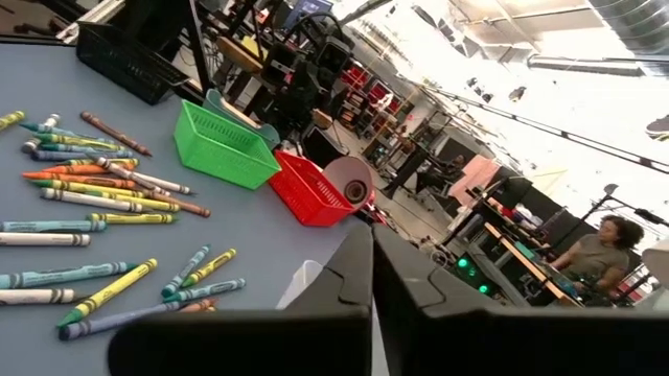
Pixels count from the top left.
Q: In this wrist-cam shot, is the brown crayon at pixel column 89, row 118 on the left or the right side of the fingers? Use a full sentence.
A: In this image, the brown crayon at pixel column 89, row 118 sits on the gripper's left.
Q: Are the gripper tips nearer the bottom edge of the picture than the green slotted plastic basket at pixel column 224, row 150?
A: Yep.
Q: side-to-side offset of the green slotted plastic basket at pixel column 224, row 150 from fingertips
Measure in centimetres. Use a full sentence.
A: In the left-right direction, the green slotted plastic basket at pixel column 224, row 150 is displaced from the claw by 17.0 centimetres to the left.
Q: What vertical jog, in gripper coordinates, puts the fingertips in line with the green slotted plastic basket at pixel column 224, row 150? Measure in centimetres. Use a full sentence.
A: The gripper's vertical error to the green slotted plastic basket at pixel column 224, row 150, expressed in its own frame, is 7.0 centimetres down.
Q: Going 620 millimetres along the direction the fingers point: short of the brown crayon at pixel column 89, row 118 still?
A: Nope
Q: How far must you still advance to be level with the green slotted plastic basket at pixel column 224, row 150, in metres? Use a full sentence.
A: Along the tool axis, the green slotted plastic basket at pixel column 224, row 150 sits beyond the tool tip by 0.381 metres.
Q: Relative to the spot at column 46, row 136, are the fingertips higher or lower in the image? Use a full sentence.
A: In the image, the fingertips appear lower than the spot at column 46, row 136.
